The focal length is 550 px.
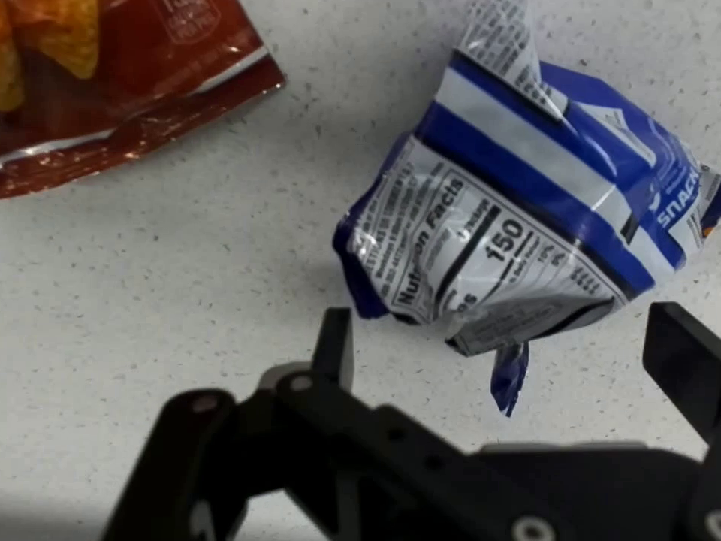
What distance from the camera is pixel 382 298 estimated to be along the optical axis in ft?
0.516

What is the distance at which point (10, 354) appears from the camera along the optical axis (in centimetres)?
28.9

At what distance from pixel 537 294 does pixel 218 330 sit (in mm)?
169

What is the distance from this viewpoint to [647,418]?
26.9 cm

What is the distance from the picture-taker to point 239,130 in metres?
0.207

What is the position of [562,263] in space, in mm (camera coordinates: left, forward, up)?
(-52, 139, 2)

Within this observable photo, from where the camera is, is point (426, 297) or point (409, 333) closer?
point (426, 297)

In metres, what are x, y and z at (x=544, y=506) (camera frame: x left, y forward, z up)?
(-0.024, 0.071, -0.031)

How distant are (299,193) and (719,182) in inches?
5.99

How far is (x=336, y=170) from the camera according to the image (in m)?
0.212

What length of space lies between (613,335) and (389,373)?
0.349ft

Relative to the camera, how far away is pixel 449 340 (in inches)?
6.73

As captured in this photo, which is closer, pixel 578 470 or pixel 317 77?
pixel 578 470

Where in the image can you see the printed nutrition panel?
[469,241]

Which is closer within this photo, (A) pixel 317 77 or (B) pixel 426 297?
(B) pixel 426 297

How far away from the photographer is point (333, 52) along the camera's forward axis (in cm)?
18.7

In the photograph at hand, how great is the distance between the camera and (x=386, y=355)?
0.263 metres

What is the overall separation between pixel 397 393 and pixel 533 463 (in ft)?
0.621
